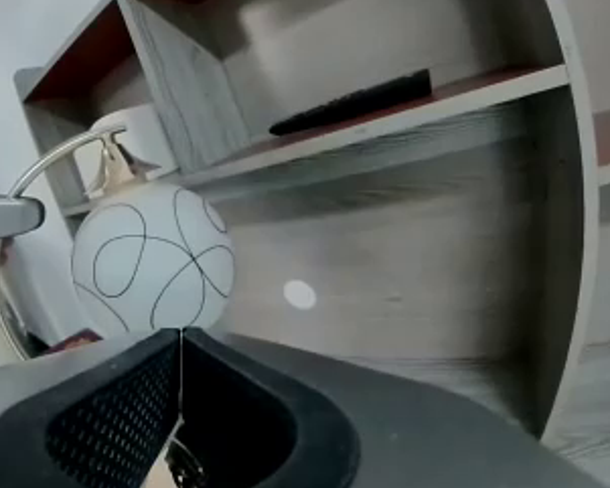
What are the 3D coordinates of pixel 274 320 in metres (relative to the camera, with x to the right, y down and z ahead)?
(-0.046, 0.127, 0.520)

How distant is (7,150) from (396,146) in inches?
42.64

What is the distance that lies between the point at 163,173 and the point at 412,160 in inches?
11.93

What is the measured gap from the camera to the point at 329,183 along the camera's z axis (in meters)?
0.378

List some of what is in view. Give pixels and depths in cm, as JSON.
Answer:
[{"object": "white globe shade", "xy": [148, 260], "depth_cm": 18.1}]

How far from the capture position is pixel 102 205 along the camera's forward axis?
0.184 m

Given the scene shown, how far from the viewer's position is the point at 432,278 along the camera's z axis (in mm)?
398

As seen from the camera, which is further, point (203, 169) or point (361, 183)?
point (361, 183)

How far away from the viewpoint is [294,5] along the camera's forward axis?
0.944 ft

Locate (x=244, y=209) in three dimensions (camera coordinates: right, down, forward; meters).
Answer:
(-0.085, -0.048, 0.436)

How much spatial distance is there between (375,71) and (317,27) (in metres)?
0.082

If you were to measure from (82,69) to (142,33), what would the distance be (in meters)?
0.225

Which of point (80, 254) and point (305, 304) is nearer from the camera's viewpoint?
point (80, 254)

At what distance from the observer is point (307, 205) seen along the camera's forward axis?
0.403 metres

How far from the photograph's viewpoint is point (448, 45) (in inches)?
10.82

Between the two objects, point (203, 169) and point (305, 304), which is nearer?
point (203, 169)

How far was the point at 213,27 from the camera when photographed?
319 mm

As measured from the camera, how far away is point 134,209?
0.183 metres
